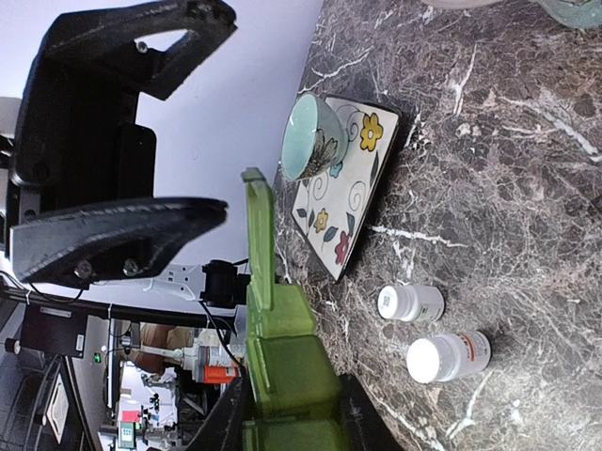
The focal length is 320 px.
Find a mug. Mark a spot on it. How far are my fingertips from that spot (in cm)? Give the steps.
Where the fingertips would meet: pixel (293, 389), depth ~ 9.4 cm
Mug: pixel (316, 141), depth ~ 35.6 cm
Ahead = object depth - fingertip depth = 35.6 - 9.4 = 26.2 cm
Right of the fingertips ~ 2.7 cm
Down from the fingertips ~ -14.8 cm
Total distance = sqrt(ahead**2 + right**2 + down**2) = sqrt(26.2**2 + 2.7**2 + (-14.8)**2) = 30.2 cm
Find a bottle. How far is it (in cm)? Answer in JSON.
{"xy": [444, 357], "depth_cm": 16.8}
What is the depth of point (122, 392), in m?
3.129
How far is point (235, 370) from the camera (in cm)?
77.6
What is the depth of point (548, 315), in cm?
15.1
